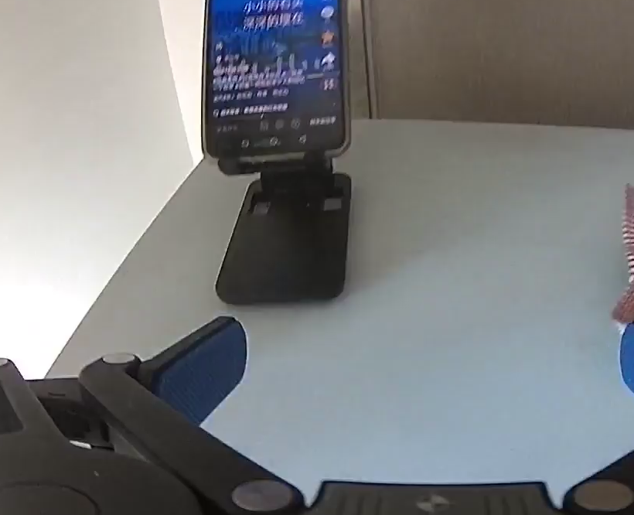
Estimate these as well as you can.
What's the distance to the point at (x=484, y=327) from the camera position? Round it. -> 26 cm
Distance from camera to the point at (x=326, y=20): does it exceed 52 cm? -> no
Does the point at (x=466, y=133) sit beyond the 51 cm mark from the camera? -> no
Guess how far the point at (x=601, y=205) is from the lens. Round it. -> 31 cm
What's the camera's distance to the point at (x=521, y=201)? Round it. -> 33 cm
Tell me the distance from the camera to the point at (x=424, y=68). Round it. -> 48 cm
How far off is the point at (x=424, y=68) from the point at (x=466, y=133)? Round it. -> 11 cm
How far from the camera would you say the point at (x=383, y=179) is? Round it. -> 36 cm
